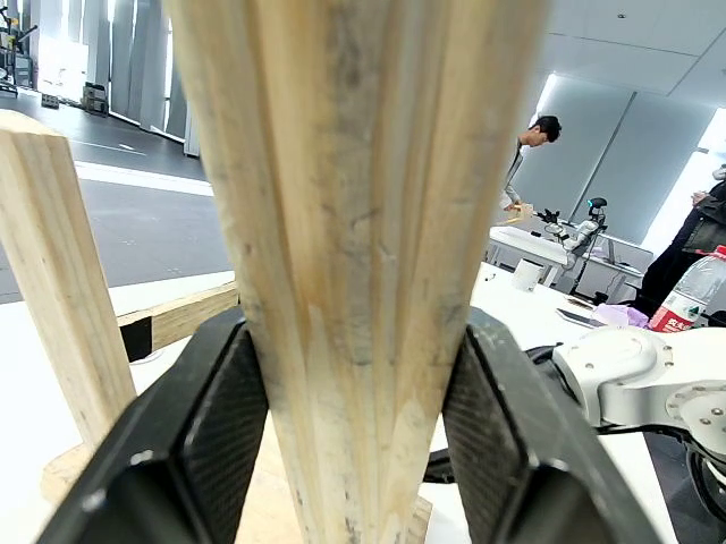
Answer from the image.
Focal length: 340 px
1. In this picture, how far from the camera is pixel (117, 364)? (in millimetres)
169mm.
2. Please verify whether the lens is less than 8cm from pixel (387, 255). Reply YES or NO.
YES.
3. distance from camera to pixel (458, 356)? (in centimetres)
7.1cm.
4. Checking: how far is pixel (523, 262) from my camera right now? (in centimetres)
114.7cm.
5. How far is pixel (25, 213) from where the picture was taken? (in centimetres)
12.0cm.
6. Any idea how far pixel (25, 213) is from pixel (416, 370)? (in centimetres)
14.6cm.
